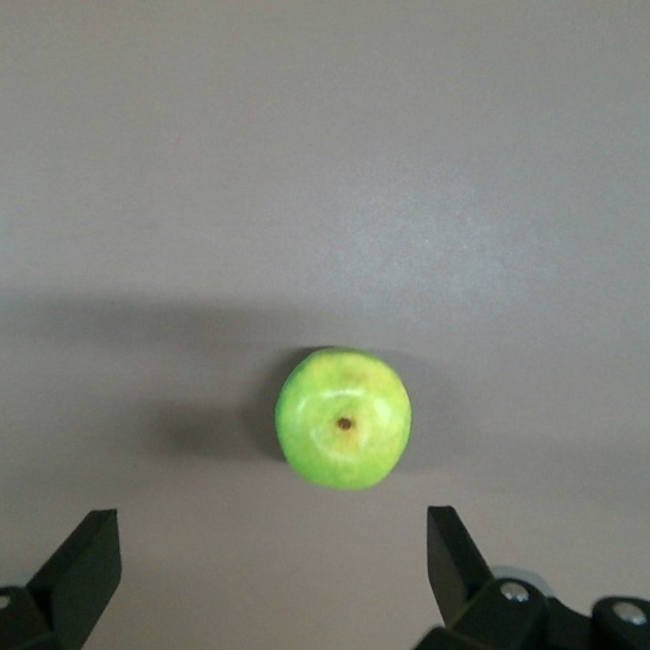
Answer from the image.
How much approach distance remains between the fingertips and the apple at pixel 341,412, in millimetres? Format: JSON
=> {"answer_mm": 116}
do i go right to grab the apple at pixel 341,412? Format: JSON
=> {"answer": true}
